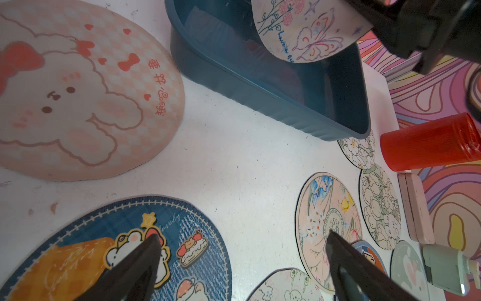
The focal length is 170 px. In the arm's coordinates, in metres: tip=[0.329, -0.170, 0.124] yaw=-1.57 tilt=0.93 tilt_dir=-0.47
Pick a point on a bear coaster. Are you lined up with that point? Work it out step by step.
Bear coaster: at (117, 250)
Going straight down, the gripper lands at: (190, 227)
Offset right in the image ≈ -0.062 m
Offset up in the image ≈ -0.015 m
Image right, in the arm's axes = (cos(yaw), sin(yaw)) = (cos(-1.57), sin(-1.57)) = (0.001, -1.000)
Image up, in the arm's axes = (-sin(yaw), cos(yaw)) = (1.000, 0.001)
Move = offset right × image right + offset up × image up = -0.062 × (0.001, -1.000) + (-0.015) × (1.000, 0.001) = (-0.015, 0.062) m
Target = tip + move = (0.329, -0.170) + (-0.015, 0.062) = (0.314, -0.108) m
Length of the move = √((-0.015)² + 0.062²) = 0.064 m
Lined up (within 0.02 m)? 0.064 ≥ 0.02, so no
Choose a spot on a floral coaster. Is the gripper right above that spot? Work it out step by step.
Floral coaster: at (328, 221)
Going straight down, the gripper lands at: (190, 227)
Offset right in the image ≈ 0.236 m
Offset up in the image ≈ -0.004 m
Image right, in the arm's axes = (cos(yaw), sin(yaw)) = (cos(-1.57), sin(-1.57)) = (0.001, -1.000)
Image up, in the arm's axes = (-sin(yaw), cos(yaw)) = (1.000, 0.001)
Move = offset right × image right + offset up × image up = 0.236 × (0.001, -1.000) + (-0.004) × (1.000, 0.001) = (-0.004, -0.236) m
Target = tip + move = (0.329, -0.170) + (-0.004, -0.236) = (0.325, -0.406) m
Length of the move = √((-0.004)² + (-0.236)²) = 0.236 m
Lined up (within 0.02 m)? 0.236 ≥ 0.02, so no
